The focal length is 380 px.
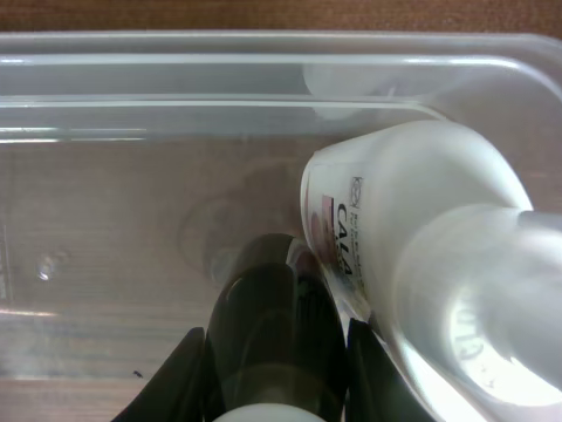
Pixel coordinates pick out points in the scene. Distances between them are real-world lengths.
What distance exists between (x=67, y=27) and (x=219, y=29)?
65mm

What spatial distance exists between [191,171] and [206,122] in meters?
0.022

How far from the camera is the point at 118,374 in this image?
173 millimetres

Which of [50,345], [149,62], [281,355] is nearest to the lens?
[281,355]

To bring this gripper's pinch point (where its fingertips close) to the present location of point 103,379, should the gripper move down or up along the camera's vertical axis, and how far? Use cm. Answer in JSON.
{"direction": "down", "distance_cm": 4.5}

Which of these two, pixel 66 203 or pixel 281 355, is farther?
pixel 66 203

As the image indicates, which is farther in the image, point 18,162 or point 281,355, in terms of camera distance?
point 18,162

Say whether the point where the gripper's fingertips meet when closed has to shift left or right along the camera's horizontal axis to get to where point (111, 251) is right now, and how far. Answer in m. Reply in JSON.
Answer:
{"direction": "left", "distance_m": 0.070}

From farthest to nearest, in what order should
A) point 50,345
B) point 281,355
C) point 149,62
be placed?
point 50,345 > point 149,62 > point 281,355

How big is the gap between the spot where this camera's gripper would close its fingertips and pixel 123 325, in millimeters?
103

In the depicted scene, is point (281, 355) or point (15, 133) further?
point (15, 133)

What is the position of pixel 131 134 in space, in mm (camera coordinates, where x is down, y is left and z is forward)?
(-33, 65, 161)

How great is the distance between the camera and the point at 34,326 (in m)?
0.169

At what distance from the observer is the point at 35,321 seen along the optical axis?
6.64 inches

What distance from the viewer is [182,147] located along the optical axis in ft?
0.534

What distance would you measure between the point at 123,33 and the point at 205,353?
139 mm

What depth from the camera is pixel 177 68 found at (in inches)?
5.90

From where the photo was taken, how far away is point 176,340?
17.3 cm

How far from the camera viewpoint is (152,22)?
155 millimetres

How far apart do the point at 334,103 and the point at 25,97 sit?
0.132 metres

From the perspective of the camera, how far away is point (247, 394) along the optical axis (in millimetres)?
68

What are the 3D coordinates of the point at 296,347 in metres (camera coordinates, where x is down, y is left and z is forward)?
(0.027, -0.003, 0.076)

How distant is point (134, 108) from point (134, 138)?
0.042 feet

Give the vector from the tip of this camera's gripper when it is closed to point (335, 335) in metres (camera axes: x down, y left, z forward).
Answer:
(-0.008, -0.018, -0.012)

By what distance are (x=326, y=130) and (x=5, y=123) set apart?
0.456 ft

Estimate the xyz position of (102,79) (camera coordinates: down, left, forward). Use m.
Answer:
(-0.055, 0.074, 0.153)

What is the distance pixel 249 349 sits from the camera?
2.96 inches
